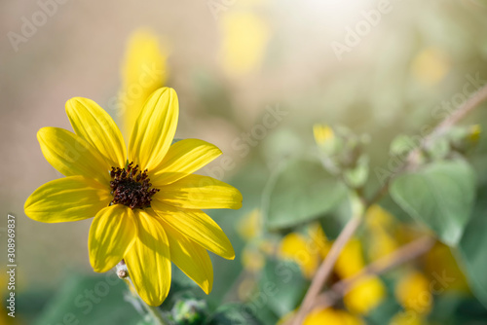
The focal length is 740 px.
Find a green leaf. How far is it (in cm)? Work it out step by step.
Pixel: (438, 197)
Edges: (398, 176), (469, 215)
Apparent span = sqrt((469 - 398)**2 + (215 - 176)**2) = 81 px
Physical span ~ 3.1 cm
Depth = focal length * physical span / apparent span = 740 * 3.1 / 81 = 28.3 cm
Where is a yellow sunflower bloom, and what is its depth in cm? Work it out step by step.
Pixel: (135, 193)
Edges: (42, 128), (211, 267)
Apparent span = sqrt((211 - 42)**2 + (267 - 128)**2) = 219 px
Physical span ~ 6.5 cm
Depth = focal length * physical span / apparent span = 740 * 6.5 / 219 = 22.0 cm
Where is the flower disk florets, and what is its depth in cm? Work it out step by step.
Pixel: (131, 187)
Edges: (112, 168), (150, 204)
Apparent span = sqrt((150 - 112)**2 + (204 - 168)**2) = 52 px
Physical span ~ 1.6 cm
Depth = focal length * physical span / apparent span = 740 * 1.6 / 52 = 22.8 cm
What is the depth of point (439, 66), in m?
0.405
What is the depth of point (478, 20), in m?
0.363
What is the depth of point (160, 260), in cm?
21.0
